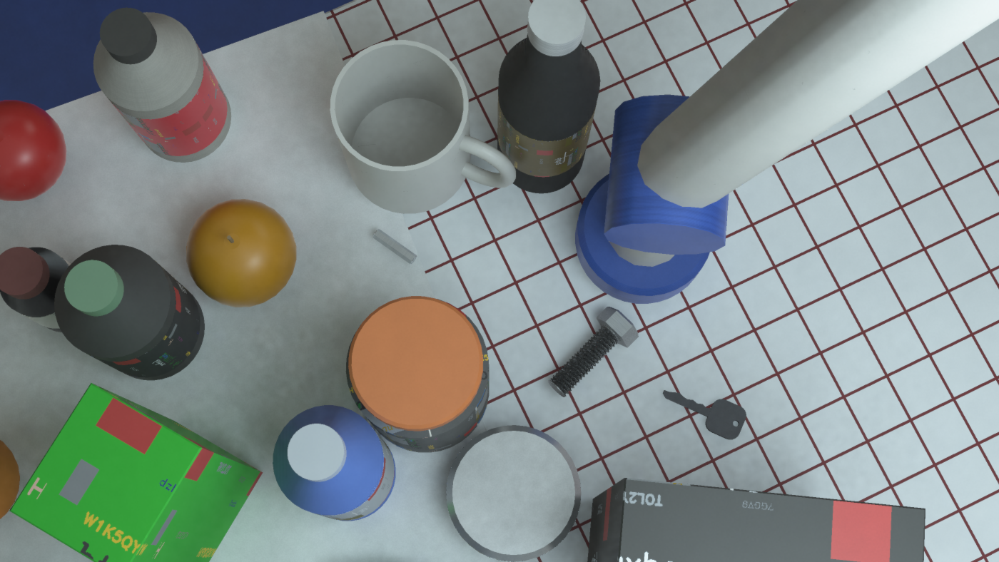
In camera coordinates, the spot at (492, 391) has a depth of 34.9 inches.
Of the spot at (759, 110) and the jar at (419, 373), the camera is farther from the jar at (419, 373).
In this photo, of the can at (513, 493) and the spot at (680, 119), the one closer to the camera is the spot at (680, 119).
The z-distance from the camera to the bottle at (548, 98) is 29.7 inches.
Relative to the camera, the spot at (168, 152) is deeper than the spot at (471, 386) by 5.5 inches.
